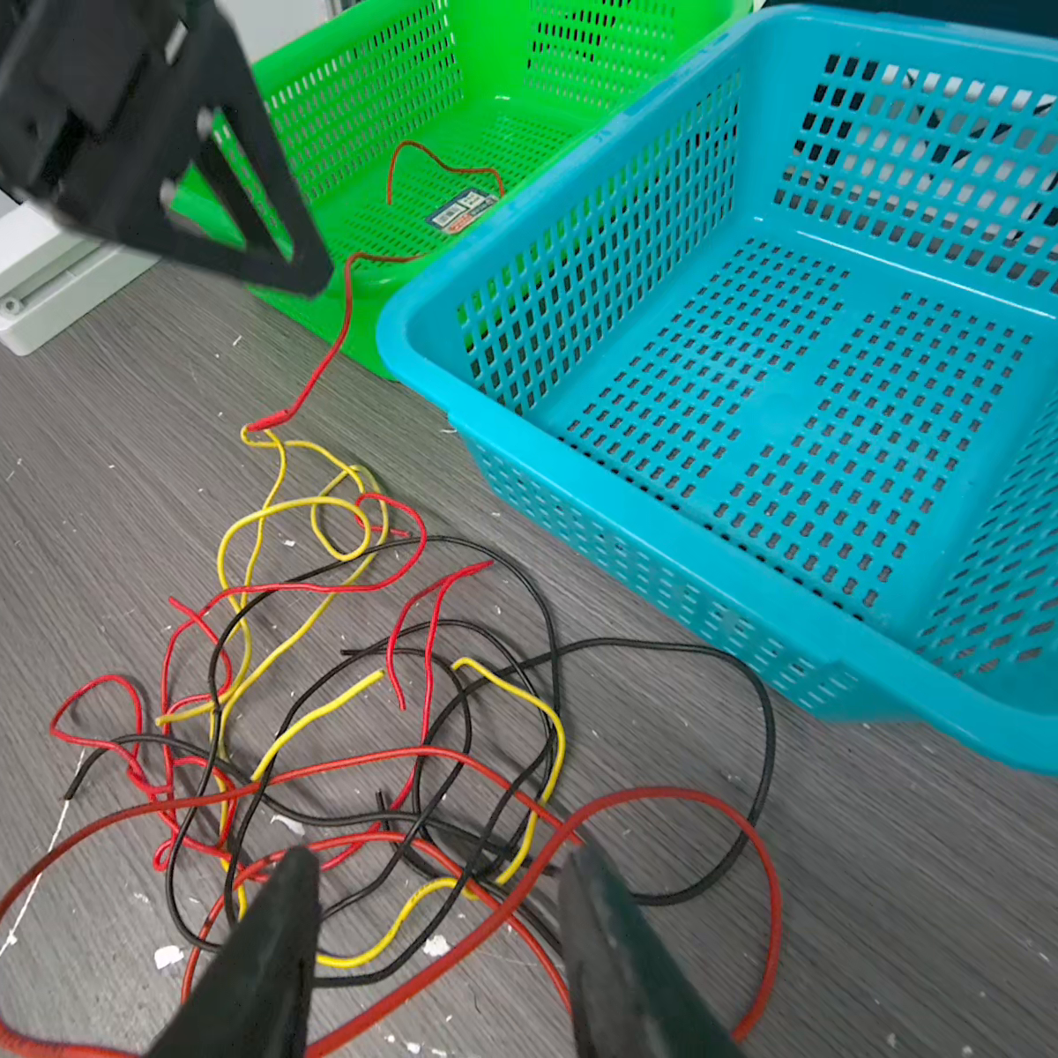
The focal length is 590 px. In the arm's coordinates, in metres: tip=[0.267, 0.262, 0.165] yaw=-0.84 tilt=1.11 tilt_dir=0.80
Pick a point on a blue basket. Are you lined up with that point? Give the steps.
Blue basket: pixel (872, 346)
Spot straight below the gripper: (513, 947)
Gap right in the picture: about 0.217 m
Gap up in the picture: about 0.263 m
Picture right, in the arm's axes = (cos(yaw), sin(yaw)) = (cos(-0.84), sin(-0.84)) = (0.667, -0.745)
Picture up, in the arm's axes = (-sin(yaw), cos(yaw)) = (0.745, 0.667)
Move = gap right * picture right + gap up * picture up = 0.217 * (0.667, -0.745) + 0.263 * (0.745, 0.667) = (0.341, 0.014) m
Goal = tip + move = (0.267, 0.262) + (0.341, 0.014) = (0.608, 0.276) m
Distance to move = sqrt(0.341^2 + 0.014^2) = 0.341 m
Lined up (within 0.02 m)? 0.341 >= 0.02, so no
